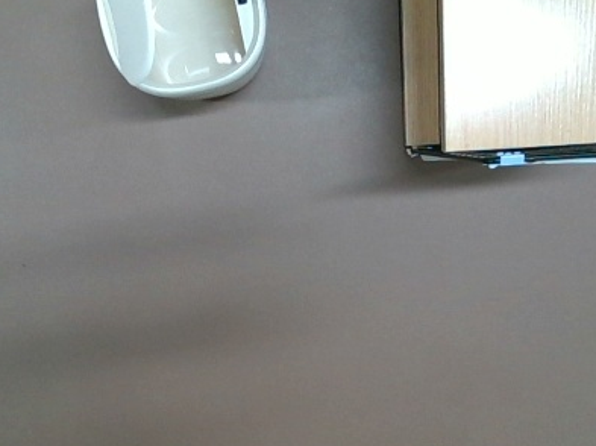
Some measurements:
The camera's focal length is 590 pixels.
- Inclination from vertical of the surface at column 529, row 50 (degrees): 89
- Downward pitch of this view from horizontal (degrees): 82
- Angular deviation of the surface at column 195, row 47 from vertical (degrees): 81
